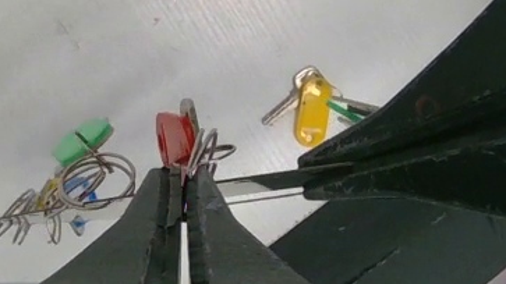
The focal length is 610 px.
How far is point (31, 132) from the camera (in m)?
0.383
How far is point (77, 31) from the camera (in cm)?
38.4
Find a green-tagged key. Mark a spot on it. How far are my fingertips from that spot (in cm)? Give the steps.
Where the fingertips would meet: pixel (185, 181), depth ~ 14.9 cm
Green-tagged key: pixel (95, 128), depth ~ 38.9 cm
Ahead = object depth - fingertip depth = 38.9 - 14.9 = 24.0 cm
Right of the fingertips ~ -6.0 cm
Down from the fingertips ~ -0.4 cm
Distance = sqrt(ahead**2 + right**2 + down**2) = sqrt(24.0**2 + (-6.0)**2 + (-0.4)**2) = 24.7 cm
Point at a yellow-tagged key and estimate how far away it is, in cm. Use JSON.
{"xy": [317, 92], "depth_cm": 40.8}
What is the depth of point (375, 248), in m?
0.426
